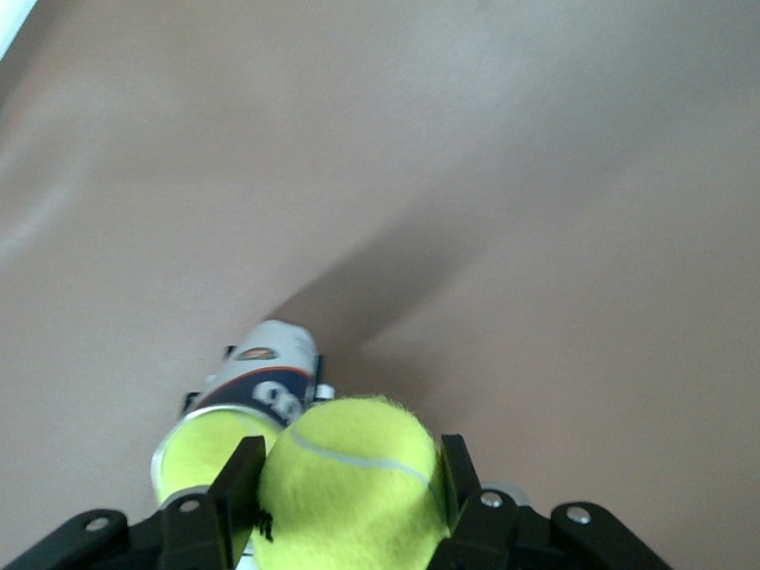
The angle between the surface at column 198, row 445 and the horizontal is 38°.
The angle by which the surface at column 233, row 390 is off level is 90°.
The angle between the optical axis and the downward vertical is 12°.
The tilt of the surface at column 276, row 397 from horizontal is 89°.
